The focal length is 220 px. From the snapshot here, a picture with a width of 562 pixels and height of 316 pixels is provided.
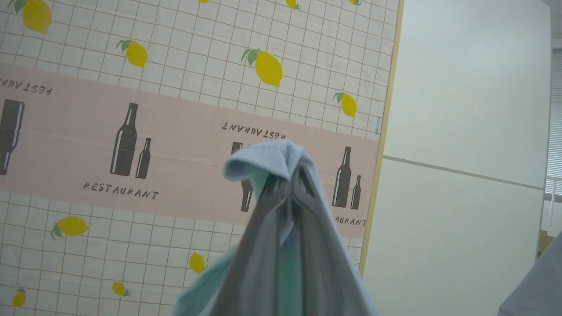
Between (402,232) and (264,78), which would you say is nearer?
(264,78)

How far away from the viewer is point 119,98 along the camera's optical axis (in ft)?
1.851

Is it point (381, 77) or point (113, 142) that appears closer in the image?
point (113, 142)

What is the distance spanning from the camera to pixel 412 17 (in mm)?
734

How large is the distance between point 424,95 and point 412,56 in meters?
0.141

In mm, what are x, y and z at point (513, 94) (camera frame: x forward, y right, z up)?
(806, 932, 217)

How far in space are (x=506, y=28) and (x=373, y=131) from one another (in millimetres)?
781

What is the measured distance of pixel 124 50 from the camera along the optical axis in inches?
22.22

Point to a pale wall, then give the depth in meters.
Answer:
(461, 109), 0.783 meters

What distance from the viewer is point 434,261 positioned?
0.857 metres

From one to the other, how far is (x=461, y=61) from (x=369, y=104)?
45.8 centimetres

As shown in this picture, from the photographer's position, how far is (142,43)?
570 millimetres

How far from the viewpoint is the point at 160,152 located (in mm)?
577

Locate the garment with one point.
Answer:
(264, 158)

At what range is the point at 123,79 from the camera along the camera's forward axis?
56.6cm

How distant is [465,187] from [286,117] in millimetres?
746

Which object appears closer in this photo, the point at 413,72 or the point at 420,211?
the point at 413,72

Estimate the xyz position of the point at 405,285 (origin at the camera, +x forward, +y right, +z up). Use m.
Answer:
(0.838, 0.506, -0.551)

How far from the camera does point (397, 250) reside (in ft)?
2.728

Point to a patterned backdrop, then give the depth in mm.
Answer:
(131, 109), 568 mm
